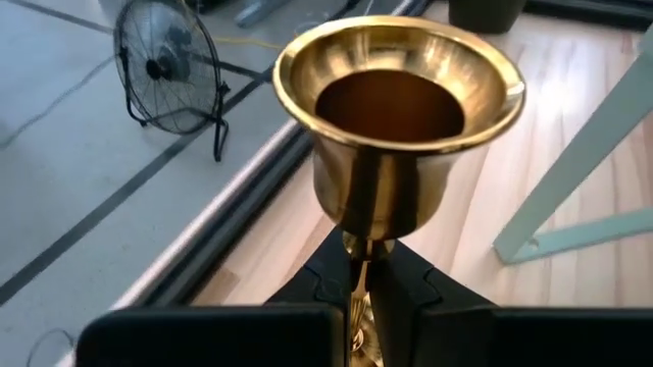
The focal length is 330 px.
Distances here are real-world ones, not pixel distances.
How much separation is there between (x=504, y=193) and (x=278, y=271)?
0.580 feet

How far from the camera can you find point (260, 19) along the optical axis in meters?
2.414

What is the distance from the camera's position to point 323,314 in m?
0.036

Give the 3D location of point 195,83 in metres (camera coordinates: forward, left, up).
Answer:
(1.406, 0.572, 0.444)

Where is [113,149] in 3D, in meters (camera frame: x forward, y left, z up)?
(1.530, 1.007, 0.175)

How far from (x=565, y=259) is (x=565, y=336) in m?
0.220

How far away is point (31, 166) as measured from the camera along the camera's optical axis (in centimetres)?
146.4

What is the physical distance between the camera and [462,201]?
244 mm

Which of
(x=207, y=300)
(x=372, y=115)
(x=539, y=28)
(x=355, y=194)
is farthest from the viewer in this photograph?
(x=539, y=28)

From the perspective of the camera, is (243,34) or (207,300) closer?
(207,300)

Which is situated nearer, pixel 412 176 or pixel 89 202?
pixel 412 176

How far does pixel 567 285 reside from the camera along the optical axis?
0.201m

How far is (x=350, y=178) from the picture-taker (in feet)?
0.208

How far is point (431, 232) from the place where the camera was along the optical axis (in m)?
0.227

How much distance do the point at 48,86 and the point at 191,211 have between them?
137.5 centimetres

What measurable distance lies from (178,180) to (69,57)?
4.733ft

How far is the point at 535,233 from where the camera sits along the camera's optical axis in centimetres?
22.3

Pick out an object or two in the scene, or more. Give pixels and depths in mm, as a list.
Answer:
- gold candle stick holder [396, 112]: 86 mm
